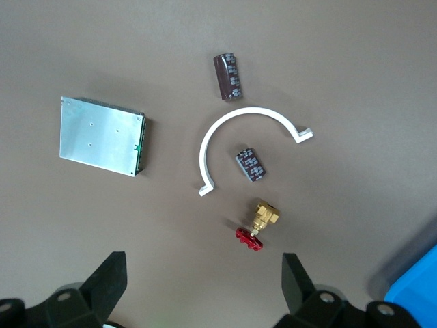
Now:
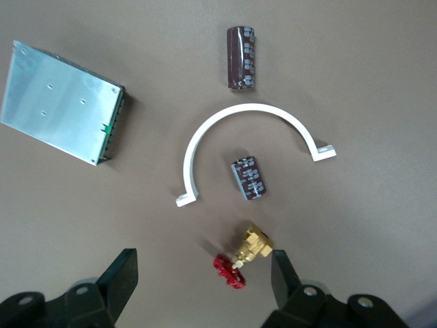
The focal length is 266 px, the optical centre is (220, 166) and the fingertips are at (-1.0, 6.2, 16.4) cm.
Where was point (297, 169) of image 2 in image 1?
[286, 151]
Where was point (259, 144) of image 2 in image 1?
[254, 137]
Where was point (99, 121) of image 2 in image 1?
[131, 143]
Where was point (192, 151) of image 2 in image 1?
[203, 152]
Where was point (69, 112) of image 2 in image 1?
[108, 140]
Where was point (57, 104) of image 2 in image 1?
[98, 136]
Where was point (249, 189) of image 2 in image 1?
[252, 173]
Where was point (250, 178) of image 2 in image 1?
[251, 164]
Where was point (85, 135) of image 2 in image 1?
[123, 155]
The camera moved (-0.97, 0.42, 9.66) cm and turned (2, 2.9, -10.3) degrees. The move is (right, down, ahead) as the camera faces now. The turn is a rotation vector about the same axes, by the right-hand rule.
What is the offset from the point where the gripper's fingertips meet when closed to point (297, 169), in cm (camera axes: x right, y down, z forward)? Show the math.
Match in image 1: (286, 151)
Lens distortion: small
Corrected for the turn = (286, 151) rotated by (-2, -2.9, 10.3) degrees = (273, 171)
Parallax in x = 273 − 297 = -24 px
Pixels from centre = 273 − 220 = 53 px
Depth = (focal length × move right − pixels from centre × move ahead) ÷ parallax = (266 × (-0.97) − 53 × 9.66) ÷ (-24) = (-258.02 − 511.98) ÷ (-24) = -770 ÷ (-24) = 32.1 cm
Right of the camera = (x − centre x) × depth ÷ focal length = (297 − 220) × 32.1 ÷ 266 = 9.3 cm
Down from the camera = (y − centre y) × depth ÷ focal length = (169 − 166) × 32.1 ÷ 266 = 0.4 cm
Offset = (right, down, depth) − fingertips = (9.3, 0.4, 32.1) − (-1.0, 6.2, 16.4) = (10.3, -5.8, 15.7) cm
Is that point where the fingertips would close? no
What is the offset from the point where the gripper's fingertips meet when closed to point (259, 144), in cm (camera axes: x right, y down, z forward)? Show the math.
Match in image 1: (254, 137)
Lens distortion: small
Corrected for the turn = (254, 137) rotated by (-2, -2.9, 10.3) degrees = (244, 152)
Parallax in x = 244 − 259 = -15 px
Pixels from centre = 244 − 220 = 24 px
Depth = (focal length × move right − pixels from centre × move ahead) ÷ parallax = (266 × (-0.97) − 24 × 9.66) ÷ (-15) = (-258.02 − 231.84) ÷ (-15) = -489.86 ÷ (-15) = 32.7 cm
Right of the camera = (x − centre x) × depth ÷ focal length = (259 − 220) × 32.7 ÷ 266 = 4.8 cm
Down from the camera = (y − centre y) × depth ÷ focal length = (144 − 166) × 32.7 ÷ 266 = -2.7 cm
Offset = (right, down, depth) − fingertips = (4.8, -2.7, 32.7) − (-1.0, 6.2, 16.4) = (5.8, -8.9, 16.3) cm
Is that point where the fingertips would close? no
